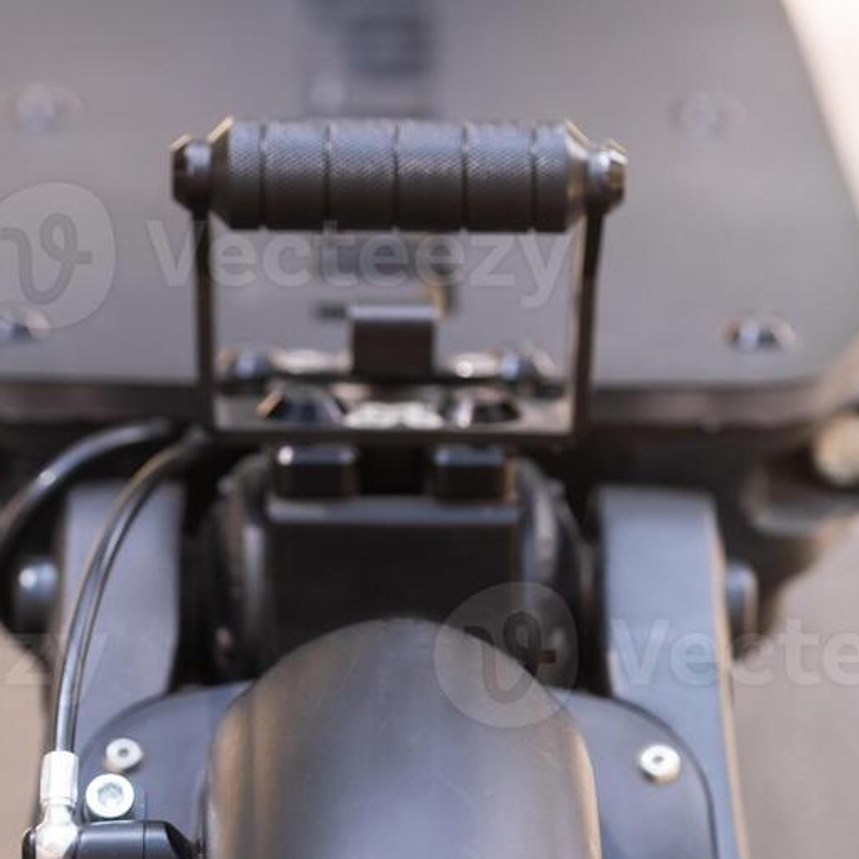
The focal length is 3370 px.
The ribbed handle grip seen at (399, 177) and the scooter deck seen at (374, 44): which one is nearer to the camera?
It looks like the ribbed handle grip is nearer.

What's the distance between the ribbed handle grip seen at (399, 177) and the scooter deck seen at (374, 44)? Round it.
They're about 26 cm apart.

